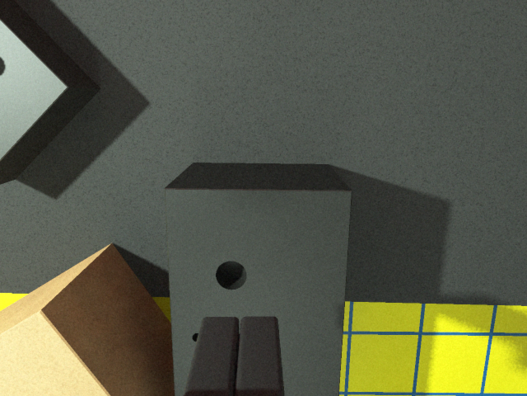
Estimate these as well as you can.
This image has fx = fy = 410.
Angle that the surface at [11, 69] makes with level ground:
0°
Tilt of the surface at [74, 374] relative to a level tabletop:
0°
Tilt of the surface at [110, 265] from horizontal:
90°
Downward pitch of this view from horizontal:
76°
